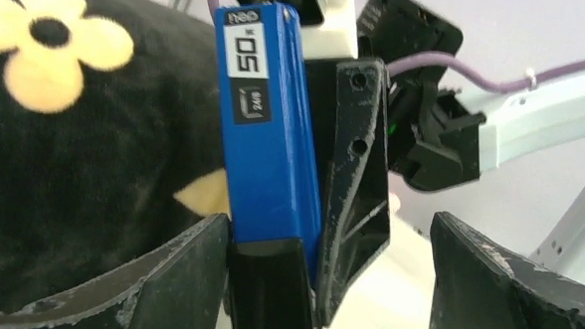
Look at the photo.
* **the blue stapler at (x=266, y=124) offset from gripper (L/R):** 21 millimeters to the left
* **end effector advance needed to reach the blue stapler at (x=266, y=124):** 22 millimeters
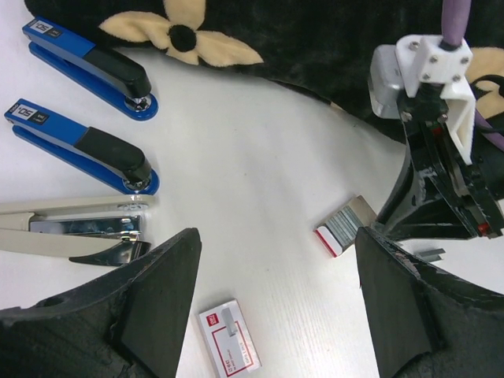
* **the stapler at (x=53, y=228) offset from gripper (L/R):** 205 millimeters to the left
* **end effector advance needed to reach the stapler at (x=53, y=228):** 89 millimeters
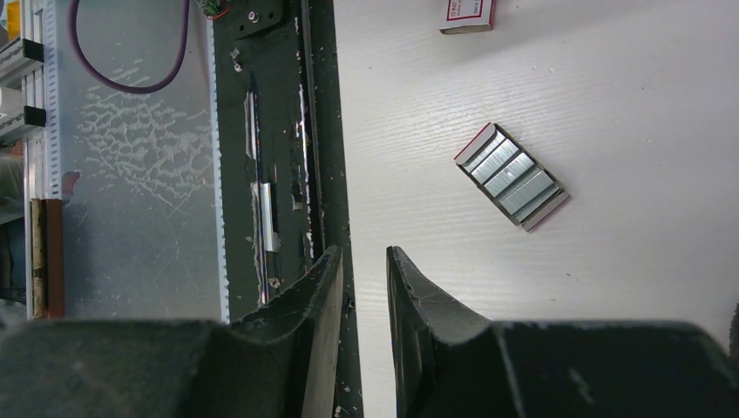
* **the staples at (x=512, y=177) offset from gripper (L/R):** 106 millimeters to the right
* **end effector advance needed to reach the staples at (x=512, y=177):** 107 millimeters
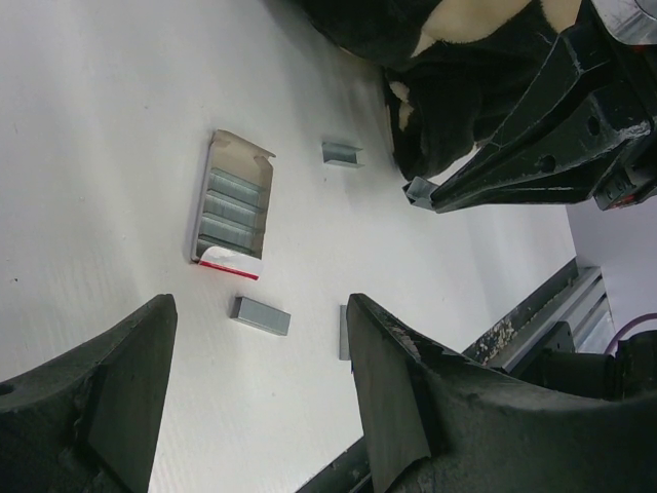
* **end effector advance needed to reach the single strip:** 47 millimeters
